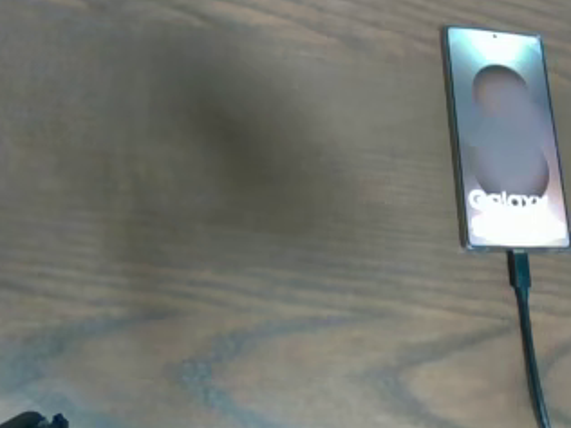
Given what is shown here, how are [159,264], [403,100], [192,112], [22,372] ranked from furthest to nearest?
[403,100]
[192,112]
[159,264]
[22,372]

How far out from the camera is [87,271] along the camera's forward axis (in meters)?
0.321

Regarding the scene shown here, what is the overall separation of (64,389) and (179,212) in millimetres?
111

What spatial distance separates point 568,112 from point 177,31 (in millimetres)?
282

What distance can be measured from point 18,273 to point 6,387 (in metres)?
0.057

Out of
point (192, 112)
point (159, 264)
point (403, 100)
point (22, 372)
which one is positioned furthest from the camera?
point (403, 100)

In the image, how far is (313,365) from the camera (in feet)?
1.085

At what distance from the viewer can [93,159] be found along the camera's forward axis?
0.339 meters

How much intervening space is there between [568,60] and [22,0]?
376 mm

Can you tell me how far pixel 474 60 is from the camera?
0.409m

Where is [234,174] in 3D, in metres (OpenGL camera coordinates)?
(-0.030, 0.023, -0.354)

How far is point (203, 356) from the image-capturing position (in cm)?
32.0

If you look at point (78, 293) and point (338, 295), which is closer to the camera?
point (78, 293)

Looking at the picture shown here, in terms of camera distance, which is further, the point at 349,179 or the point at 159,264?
the point at 349,179

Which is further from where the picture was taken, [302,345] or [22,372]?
[302,345]

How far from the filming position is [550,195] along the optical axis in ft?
1.292

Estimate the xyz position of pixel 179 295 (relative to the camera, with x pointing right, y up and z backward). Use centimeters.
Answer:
(-5.8, -4.5, -32.7)

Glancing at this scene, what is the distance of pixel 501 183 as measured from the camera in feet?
1.277

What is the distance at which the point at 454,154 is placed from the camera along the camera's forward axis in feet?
1.280

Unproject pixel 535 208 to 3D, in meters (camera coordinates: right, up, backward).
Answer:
(0.170, 0.004, -0.386)

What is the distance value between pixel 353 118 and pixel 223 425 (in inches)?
8.01

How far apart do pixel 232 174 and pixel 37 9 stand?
14.8 cm

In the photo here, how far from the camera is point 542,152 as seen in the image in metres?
0.403
